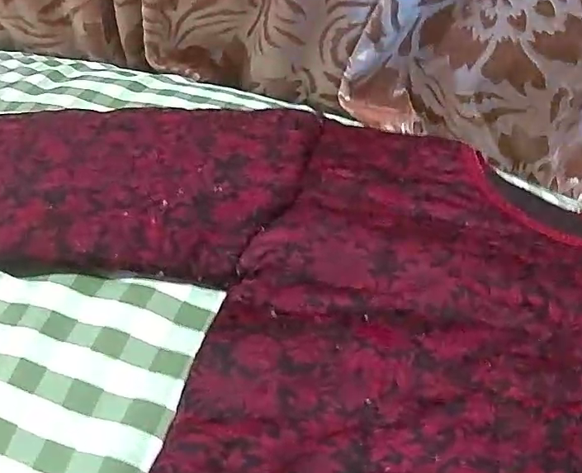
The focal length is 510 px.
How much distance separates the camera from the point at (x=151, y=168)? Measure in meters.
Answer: 0.272 meters
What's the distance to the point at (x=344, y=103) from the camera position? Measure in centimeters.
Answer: 42.3 centimeters
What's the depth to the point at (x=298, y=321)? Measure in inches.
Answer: 8.5 inches
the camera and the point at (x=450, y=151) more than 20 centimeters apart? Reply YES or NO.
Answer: YES
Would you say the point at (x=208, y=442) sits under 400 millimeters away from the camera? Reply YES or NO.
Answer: YES
